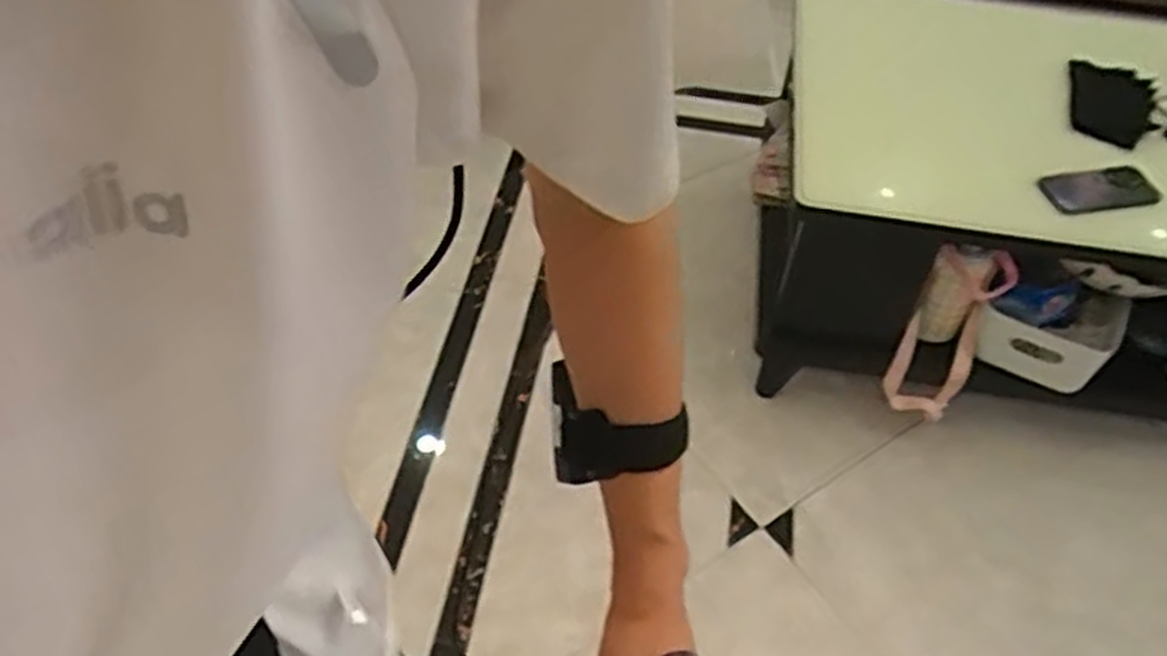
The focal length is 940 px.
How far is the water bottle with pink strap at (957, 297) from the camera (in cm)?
149.1
